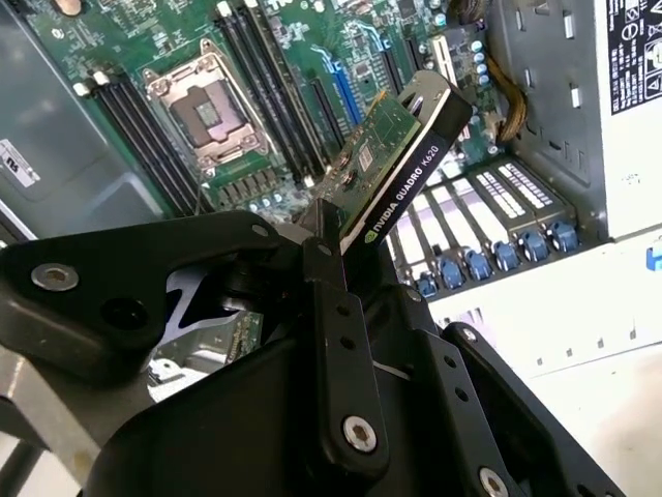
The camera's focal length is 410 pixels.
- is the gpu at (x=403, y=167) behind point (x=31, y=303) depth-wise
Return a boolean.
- true
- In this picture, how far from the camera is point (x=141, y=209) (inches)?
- Maybe 14.7 in.
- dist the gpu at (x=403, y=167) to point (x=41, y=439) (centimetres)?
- It's about 10.9 cm.
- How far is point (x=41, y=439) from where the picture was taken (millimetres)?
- Depth: 63 mm.
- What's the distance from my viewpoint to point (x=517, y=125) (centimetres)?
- It's roughly 29.2 cm from the lens.
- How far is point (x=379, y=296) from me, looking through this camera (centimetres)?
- The camera is 12.8 cm from point (x=379, y=296).
